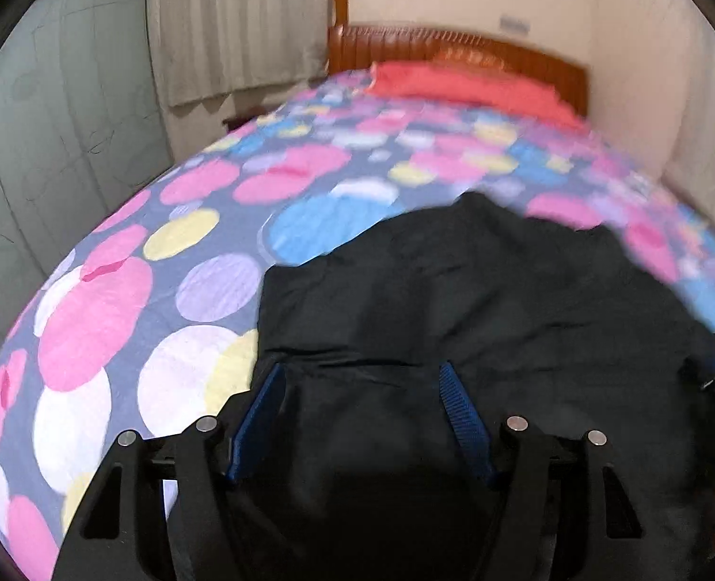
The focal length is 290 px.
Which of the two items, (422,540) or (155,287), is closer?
(422,540)

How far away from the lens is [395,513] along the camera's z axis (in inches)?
3.68

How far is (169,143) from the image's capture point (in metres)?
1.71

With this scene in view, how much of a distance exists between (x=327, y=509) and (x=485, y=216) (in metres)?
0.23

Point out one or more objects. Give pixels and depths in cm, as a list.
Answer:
- black jacket (458, 309): 16.4 cm
- dotted bedspread (126, 295): 21.5 cm

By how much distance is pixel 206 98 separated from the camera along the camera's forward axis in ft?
4.79

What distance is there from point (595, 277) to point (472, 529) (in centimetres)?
22.6

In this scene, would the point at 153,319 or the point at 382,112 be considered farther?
the point at 382,112

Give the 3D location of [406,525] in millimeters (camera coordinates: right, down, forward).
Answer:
(19, 96, 89)

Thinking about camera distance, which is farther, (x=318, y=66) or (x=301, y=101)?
(x=318, y=66)

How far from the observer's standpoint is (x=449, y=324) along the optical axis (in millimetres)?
158

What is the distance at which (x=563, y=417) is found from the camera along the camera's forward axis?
0.380ft

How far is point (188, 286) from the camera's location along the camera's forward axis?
0.22 meters

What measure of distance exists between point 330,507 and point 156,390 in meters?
0.14

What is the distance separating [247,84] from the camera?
1318 mm

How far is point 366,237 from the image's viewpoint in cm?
21.5

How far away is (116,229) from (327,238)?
32.9 centimetres

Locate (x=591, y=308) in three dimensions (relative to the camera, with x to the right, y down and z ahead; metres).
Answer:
(0.180, 0.013, 0.172)
